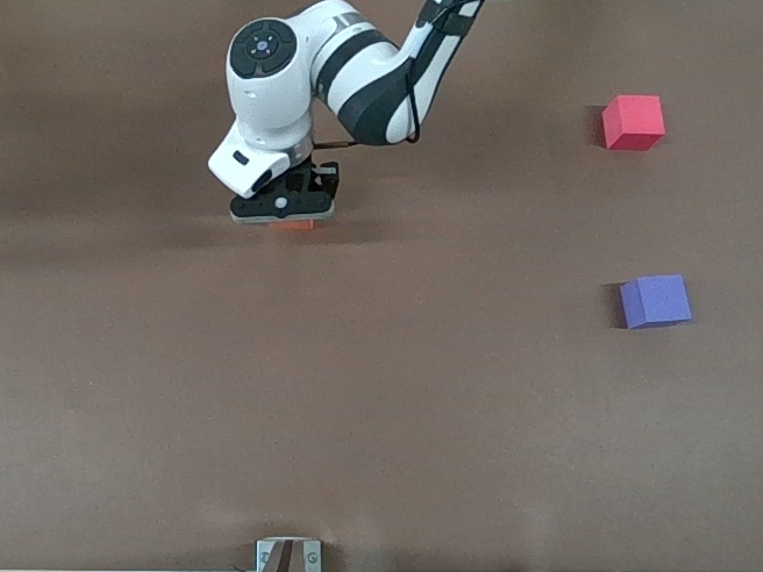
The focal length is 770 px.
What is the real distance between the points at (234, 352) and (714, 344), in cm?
65.6
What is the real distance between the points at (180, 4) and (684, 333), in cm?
89.7
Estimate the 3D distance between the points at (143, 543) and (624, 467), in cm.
62.5
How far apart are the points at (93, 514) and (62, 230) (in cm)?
39.1
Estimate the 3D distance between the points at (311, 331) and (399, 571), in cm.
31.6
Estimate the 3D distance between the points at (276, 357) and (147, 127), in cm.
40.2
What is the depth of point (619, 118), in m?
1.123
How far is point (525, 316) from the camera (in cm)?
106.1
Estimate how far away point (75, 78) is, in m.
1.207
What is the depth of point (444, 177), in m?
1.143
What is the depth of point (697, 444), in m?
1.003
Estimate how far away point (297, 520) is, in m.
0.971
